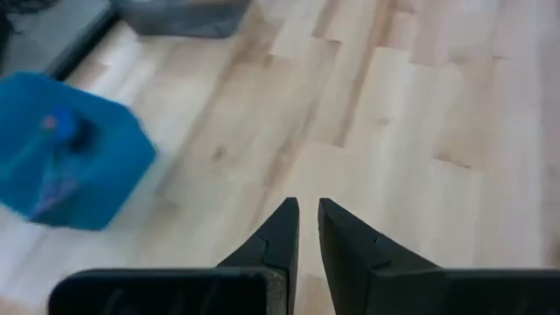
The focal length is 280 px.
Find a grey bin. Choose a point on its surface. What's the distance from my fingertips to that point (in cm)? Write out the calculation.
Where the fingertips would meet: at (308, 209), depth: about 11.0 cm
Grey bin: at (171, 17), depth: about 40.4 cm
Forward = object depth - fingertip depth = 40.4 - 11.0 = 29.4 cm
Right of the fingertips: about -16.9 cm
Down from the fingertips: about -22.3 cm
Distance = sqrt(forward^2 + right^2 + down^2) = sqrt(29.4^2 + (-16.9)^2 + (-22.3)^2) = 40.6 cm
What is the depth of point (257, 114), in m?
0.333
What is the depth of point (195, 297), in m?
0.035
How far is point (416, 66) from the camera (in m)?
0.337
